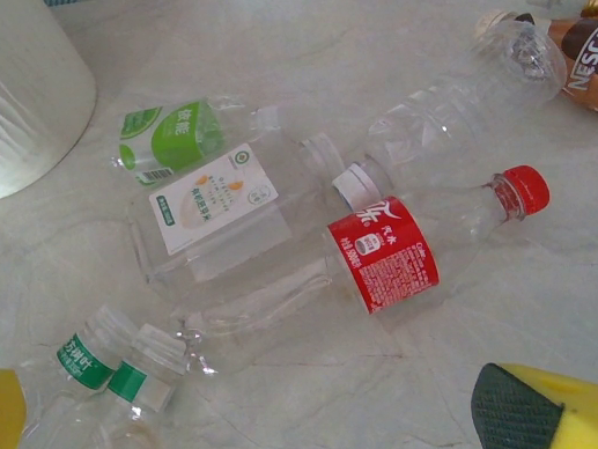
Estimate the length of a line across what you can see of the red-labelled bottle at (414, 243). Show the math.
True size: about 24.1 cm
Edges: (183, 337), (549, 189)
Apparent size = sqrt((549 - 183)^2 + (337 - 189)^2) = 395 px
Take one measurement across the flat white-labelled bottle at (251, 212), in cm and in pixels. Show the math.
True size: about 16.0 cm
Edges: (143, 270), (342, 165)
Apparent size = sqrt((342 - 143)^2 + (270 - 165)^2) = 225 px
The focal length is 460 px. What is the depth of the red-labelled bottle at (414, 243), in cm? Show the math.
Distance = focal length * true size / apparent size = 460 * 24.1 / 395 = 28.1 cm
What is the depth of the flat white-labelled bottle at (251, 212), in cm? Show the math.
Distance = focal length * true size / apparent size = 460 * 16.0 / 225 = 32.7 cm
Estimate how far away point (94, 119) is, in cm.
51.1
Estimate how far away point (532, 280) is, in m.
0.28
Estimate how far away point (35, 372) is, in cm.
36.7
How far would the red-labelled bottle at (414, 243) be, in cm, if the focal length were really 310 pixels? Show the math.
Distance = focal length * true size / apparent size = 310 * 24.1 / 395 = 18.9 cm
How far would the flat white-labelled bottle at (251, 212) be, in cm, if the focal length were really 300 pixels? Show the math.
Distance = focal length * true size / apparent size = 300 * 16.0 / 225 = 21.3 cm
